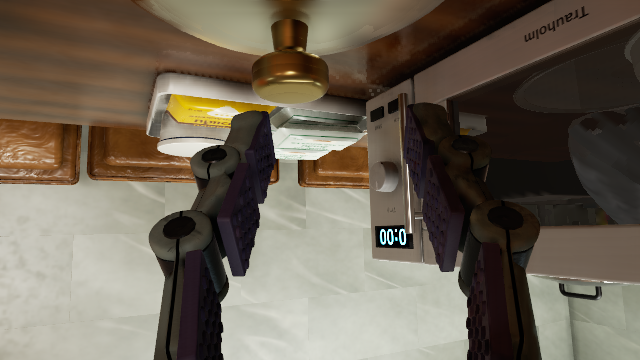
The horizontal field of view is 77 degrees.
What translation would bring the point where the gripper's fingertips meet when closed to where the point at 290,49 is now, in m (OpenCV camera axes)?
(-0.017, -0.042, 0.012)

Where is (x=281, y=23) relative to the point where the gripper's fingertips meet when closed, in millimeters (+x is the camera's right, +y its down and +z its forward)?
(-21, -52, 15)

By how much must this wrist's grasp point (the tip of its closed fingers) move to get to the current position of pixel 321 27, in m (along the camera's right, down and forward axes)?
(-0.006, -0.054, 0.023)

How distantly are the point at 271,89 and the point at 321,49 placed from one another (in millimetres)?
50

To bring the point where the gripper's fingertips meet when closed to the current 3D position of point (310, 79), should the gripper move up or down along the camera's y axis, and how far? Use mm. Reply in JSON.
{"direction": "up", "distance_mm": 29}

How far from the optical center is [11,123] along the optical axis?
0.975m

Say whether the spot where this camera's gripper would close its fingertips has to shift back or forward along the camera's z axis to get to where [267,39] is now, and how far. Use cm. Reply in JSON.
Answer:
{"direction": "forward", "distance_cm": 3.2}

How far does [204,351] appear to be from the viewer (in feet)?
0.245

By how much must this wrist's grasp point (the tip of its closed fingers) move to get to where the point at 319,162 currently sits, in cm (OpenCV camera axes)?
(-0.8, -4.6, 109.3)

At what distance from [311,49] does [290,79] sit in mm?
50

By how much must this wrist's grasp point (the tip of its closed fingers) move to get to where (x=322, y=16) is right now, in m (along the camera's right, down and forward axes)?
(-0.005, -0.055, 0.015)

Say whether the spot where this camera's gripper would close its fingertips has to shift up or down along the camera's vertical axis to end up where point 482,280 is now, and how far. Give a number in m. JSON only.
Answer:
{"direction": "down", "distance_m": 0.028}

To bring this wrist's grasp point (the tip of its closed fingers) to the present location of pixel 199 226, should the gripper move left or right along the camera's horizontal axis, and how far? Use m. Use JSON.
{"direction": "left", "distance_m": 0.035}

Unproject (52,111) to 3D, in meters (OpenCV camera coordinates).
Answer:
(-0.446, -0.114, 0.674)

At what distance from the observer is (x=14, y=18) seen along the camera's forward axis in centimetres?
38.7

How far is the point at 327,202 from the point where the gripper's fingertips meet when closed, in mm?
1753

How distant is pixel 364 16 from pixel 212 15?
5.9cm

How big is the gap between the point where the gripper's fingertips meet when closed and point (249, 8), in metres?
0.065

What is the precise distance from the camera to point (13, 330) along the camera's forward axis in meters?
1.322

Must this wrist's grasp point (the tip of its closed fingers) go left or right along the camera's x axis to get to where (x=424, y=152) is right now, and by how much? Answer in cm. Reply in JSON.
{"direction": "right", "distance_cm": 2.6}
